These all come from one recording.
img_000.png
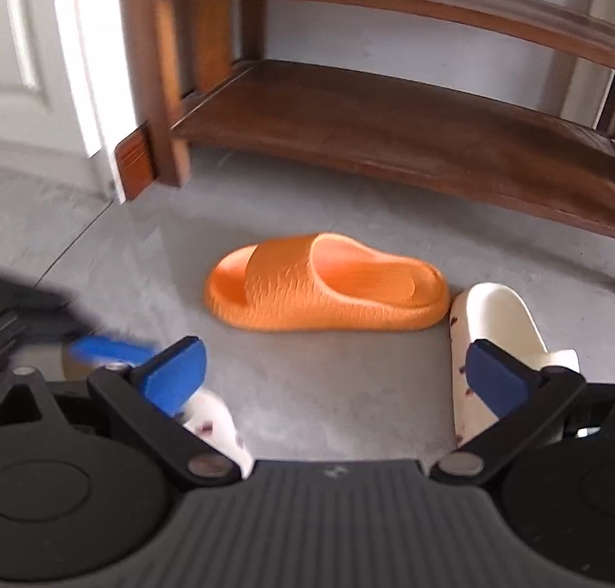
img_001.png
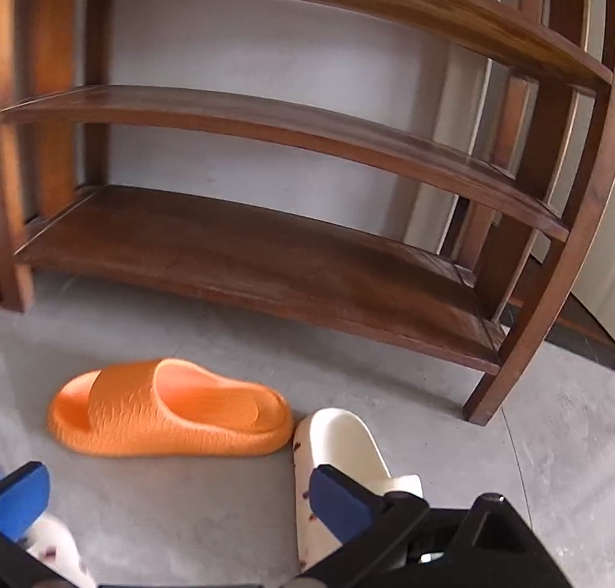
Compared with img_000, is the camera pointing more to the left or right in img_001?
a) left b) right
b

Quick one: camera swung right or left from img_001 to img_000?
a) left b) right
a

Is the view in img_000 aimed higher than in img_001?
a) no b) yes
a

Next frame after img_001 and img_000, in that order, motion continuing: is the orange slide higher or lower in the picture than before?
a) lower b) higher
b

